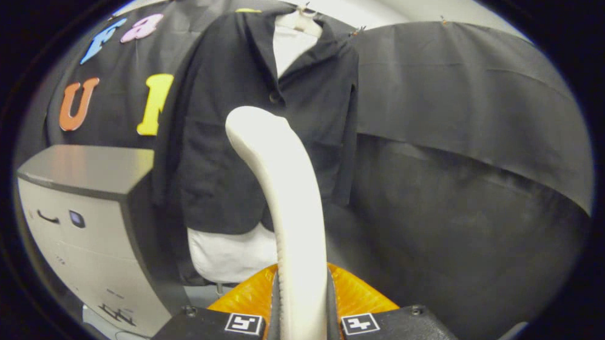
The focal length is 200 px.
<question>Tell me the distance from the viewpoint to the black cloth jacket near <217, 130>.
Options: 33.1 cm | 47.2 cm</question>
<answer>33.1 cm</answer>
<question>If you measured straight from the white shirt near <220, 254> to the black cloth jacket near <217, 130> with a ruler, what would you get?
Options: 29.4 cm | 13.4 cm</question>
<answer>29.4 cm</answer>
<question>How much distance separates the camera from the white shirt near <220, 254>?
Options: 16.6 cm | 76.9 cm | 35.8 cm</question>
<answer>35.8 cm</answer>
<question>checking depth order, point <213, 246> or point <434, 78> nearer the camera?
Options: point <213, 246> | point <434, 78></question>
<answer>point <213, 246></answer>
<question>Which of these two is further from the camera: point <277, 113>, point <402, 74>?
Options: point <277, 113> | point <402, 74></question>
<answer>point <402, 74></answer>
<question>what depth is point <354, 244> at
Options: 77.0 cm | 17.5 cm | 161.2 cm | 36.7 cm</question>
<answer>77.0 cm</answer>
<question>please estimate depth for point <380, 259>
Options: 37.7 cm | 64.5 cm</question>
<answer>64.5 cm</answer>
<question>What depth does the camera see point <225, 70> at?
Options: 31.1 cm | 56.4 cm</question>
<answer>31.1 cm</answer>
